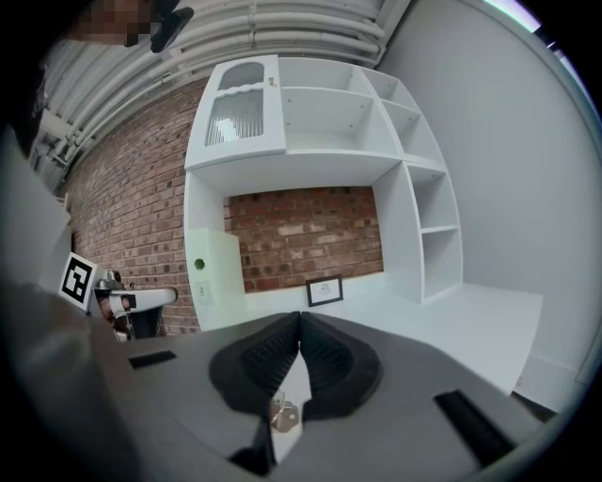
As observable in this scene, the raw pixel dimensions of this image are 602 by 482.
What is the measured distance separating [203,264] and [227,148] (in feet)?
1.035

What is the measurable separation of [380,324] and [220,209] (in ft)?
2.338

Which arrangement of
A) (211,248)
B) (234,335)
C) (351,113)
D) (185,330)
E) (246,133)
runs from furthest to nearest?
(185,330) → (351,113) → (246,133) → (211,248) → (234,335)

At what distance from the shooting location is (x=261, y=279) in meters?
0.637

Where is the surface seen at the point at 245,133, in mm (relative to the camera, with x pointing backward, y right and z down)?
(-342, -174, -322)

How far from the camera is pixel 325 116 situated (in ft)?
1.732

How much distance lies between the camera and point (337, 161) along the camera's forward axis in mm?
421

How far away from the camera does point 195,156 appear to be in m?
0.313

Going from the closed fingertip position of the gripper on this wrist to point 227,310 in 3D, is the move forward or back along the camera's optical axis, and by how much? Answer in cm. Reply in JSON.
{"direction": "forward", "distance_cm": 24.5}

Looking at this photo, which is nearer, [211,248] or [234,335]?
[234,335]

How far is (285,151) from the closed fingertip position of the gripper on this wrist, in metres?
0.386

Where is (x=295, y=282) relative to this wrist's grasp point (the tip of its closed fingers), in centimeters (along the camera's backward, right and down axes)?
(-54.6, -3.2, 13.8)

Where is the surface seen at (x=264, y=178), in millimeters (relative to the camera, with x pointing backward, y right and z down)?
(-476, -141, -229)

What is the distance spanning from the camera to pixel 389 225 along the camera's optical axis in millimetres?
546

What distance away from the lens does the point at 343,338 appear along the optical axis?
69 millimetres

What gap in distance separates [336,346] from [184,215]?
447 mm

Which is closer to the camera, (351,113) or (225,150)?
(225,150)

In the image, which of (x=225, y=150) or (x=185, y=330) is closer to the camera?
(x=225, y=150)

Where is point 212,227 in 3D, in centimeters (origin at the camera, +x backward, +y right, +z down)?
(-45.5, -32.9, -5.3)

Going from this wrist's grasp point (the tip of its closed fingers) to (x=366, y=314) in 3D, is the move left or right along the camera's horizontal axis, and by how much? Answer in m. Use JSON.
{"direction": "right", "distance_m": 0.216}

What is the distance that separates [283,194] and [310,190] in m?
0.135

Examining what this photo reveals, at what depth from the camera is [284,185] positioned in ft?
1.849

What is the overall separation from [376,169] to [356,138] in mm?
292

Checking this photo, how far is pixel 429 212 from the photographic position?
0.568 metres

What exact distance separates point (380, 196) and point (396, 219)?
141 mm

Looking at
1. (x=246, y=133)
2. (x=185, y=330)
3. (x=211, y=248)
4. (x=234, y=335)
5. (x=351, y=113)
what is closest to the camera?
(x=234, y=335)

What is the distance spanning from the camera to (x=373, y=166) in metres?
0.454
